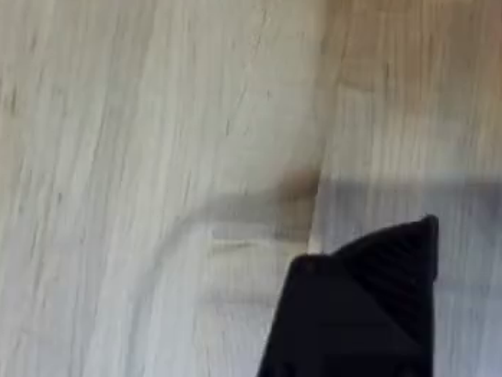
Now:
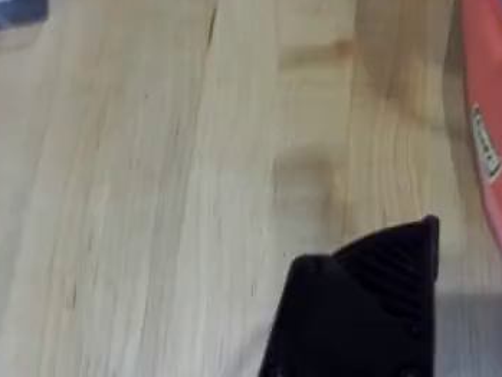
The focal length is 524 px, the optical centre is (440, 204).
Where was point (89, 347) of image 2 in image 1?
[29, 161]
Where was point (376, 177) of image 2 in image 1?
[383, 24]
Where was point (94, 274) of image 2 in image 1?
[37, 77]
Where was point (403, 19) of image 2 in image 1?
out of view
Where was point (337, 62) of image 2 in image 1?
out of view
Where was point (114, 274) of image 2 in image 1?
[62, 82]
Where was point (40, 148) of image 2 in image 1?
out of view
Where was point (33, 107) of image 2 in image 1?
out of view
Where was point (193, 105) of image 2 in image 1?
out of view
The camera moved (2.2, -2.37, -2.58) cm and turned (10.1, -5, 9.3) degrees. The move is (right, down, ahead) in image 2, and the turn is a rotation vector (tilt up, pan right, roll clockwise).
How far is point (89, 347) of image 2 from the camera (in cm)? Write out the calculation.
Same point in image 1: (29, 161)
Lens distortion: small
Corrected for the turn = (29, 161) rotated by (-10.1, 5, -9.3) degrees = (100, 313)
Shift in y = 313 − 347 = -34 px
Pixels from centre = 313 − 204 = 109 px
Depth = (focal length × move down − pixels from centre × move ahead) ÷ shift = (524 × (-2.37) − 109 × (-2.58)) ÷ (-34) = (-1241.88 − (-281.22)) ÷ (-34) = -960.66 ÷ (-34) = 28.3 cm
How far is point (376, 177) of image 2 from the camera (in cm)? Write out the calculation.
Same point in image 1: (383, 24)
Lens distortion: small
Corrected for the turn = (383, 24) rotated by (-10.1, 5, -9.3) degrees = (411, 130)
Shift in y = 130 − 177 = -47 px
Pixels from centre = 130 − 204 = -74 px
Depth = (focal length × move down − pixels from centre × move ahead) ÷ shift = (524 × (-2.37) − (-74) × (-2.58)) ÷ (-47) = (-1241.88 − 190.92) ÷ (-47) = -1432.8 ÷ (-47) = 30.5 cm
